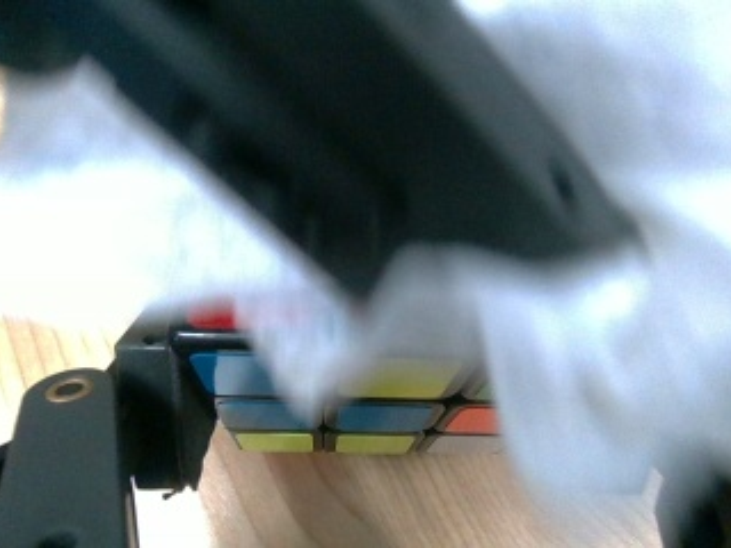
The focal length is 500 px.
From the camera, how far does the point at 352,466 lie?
119 millimetres

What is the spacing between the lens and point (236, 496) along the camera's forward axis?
11.2 cm

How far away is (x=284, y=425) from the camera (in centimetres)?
8.8

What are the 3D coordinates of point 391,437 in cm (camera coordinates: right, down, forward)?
(0.5, 3.0, 9.3)

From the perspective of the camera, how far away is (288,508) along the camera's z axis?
112 millimetres

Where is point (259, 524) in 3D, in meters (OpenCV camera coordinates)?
(-0.024, 0.057, 0.110)

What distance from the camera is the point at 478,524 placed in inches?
4.53

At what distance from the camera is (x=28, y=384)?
0.395 ft

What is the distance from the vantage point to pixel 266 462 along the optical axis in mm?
117

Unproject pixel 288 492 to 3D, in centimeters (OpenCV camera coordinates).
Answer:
(-1.8, 5.1, 11.4)

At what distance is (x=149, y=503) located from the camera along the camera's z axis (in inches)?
4.31

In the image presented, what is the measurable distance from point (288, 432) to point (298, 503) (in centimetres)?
3.2

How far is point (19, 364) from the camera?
123 mm
